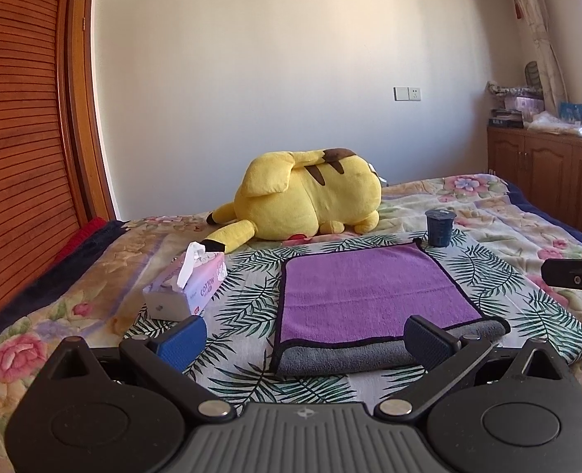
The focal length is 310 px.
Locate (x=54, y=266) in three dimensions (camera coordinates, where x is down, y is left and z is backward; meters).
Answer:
(0.068, 0.604, -0.606)

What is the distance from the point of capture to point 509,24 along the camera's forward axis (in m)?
1.346

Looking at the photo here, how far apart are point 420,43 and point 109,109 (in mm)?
1971

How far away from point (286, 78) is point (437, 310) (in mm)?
1574

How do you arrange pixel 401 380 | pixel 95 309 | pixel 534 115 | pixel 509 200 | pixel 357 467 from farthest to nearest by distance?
pixel 534 115 → pixel 509 200 → pixel 95 309 → pixel 401 380 → pixel 357 467

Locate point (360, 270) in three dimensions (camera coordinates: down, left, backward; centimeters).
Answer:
(6.0, -12.4, -53.8)

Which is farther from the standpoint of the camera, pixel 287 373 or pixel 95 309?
pixel 95 309

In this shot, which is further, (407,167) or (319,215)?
(407,167)

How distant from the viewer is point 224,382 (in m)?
0.320

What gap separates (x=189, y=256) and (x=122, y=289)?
0.737 feet

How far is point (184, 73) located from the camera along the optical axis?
154.5cm

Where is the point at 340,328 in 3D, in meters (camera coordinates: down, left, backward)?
(0.121, -0.065, -0.391)

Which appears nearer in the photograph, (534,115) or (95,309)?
(95,309)

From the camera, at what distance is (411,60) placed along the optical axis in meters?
1.524

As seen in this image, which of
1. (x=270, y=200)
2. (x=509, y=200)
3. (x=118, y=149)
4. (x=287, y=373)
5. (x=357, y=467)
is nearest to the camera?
(x=357, y=467)

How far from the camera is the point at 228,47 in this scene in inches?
59.12

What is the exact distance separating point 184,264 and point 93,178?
1579mm

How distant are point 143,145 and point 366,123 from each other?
1358 mm

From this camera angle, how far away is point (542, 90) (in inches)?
49.48

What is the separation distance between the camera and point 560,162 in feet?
3.403

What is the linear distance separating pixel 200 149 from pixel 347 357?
165.8 centimetres

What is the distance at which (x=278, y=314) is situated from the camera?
433 mm

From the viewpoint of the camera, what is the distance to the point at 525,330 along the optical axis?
311mm
